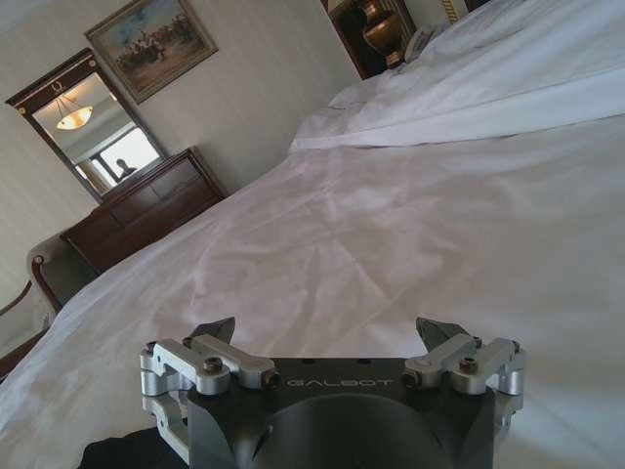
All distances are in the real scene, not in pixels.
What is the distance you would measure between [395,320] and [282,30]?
3.394 metres

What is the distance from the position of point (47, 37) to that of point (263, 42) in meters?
1.631

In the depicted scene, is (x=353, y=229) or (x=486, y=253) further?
(x=353, y=229)

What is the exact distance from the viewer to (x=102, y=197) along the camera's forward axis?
10.498 feet

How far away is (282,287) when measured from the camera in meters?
0.519

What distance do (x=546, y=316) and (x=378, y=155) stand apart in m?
0.559

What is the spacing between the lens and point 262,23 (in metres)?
3.133

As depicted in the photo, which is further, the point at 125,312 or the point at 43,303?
the point at 43,303

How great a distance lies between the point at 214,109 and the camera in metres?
3.235

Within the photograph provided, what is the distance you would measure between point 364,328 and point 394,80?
693 millimetres

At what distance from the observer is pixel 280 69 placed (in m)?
3.253

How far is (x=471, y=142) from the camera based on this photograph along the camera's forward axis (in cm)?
55.0

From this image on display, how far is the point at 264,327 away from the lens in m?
0.462

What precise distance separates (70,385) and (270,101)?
119.27 inches

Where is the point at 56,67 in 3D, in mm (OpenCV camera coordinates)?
(-1917, -1297, 2881)

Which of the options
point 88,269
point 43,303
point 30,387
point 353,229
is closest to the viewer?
point 353,229

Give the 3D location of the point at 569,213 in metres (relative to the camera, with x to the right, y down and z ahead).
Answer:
(0.206, -0.020, 0.300)

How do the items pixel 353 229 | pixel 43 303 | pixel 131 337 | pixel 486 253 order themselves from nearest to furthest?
pixel 486 253 → pixel 353 229 → pixel 131 337 → pixel 43 303

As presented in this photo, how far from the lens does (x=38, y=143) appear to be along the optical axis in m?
3.039

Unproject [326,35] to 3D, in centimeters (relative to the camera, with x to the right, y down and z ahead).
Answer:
(15.7, -173.2, 325.0)

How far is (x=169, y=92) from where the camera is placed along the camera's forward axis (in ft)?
10.283

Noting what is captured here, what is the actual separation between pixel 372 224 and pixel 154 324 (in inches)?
15.81

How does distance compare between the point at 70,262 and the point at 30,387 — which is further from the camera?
the point at 70,262
